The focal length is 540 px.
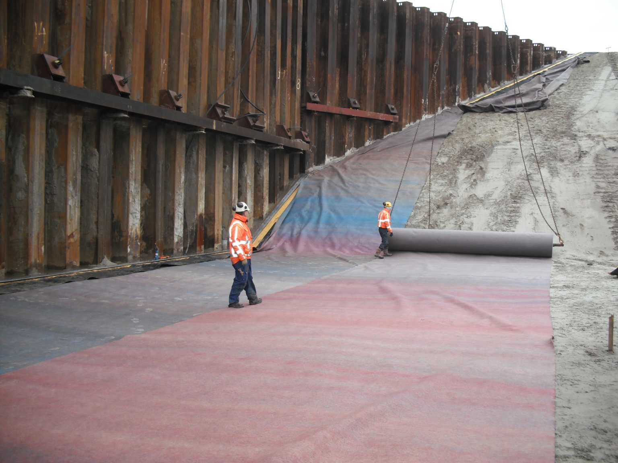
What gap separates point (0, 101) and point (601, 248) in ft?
38.3

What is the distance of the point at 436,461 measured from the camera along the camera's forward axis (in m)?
2.79

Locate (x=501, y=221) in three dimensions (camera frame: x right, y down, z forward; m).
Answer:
(4.73, -0.25, 13.19)

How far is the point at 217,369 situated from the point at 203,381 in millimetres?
269

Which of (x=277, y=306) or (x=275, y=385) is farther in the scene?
(x=277, y=306)

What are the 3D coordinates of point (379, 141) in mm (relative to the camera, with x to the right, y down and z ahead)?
(2572, -3275, 19516)

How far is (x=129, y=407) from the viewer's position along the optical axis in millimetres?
3477

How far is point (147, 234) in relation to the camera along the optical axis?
34.2 ft

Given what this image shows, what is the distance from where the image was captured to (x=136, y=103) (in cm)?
955

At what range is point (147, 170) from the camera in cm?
1041

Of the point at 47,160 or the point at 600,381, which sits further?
the point at 47,160

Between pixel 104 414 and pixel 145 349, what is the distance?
1.38 metres

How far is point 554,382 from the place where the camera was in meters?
3.92

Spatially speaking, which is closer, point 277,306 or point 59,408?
point 59,408

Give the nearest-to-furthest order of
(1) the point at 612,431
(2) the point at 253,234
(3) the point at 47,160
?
(1) the point at 612,431
(3) the point at 47,160
(2) the point at 253,234

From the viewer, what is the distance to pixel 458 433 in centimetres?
311

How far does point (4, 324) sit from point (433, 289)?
561cm

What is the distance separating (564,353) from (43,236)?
723cm

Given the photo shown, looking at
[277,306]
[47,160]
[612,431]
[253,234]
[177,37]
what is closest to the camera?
[612,431]

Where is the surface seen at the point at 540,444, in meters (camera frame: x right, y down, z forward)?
(1.28, 1.18, 2.97)

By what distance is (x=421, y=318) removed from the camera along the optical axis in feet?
19.9

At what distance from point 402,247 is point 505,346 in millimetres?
7442

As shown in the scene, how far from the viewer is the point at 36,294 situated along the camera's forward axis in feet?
22.0
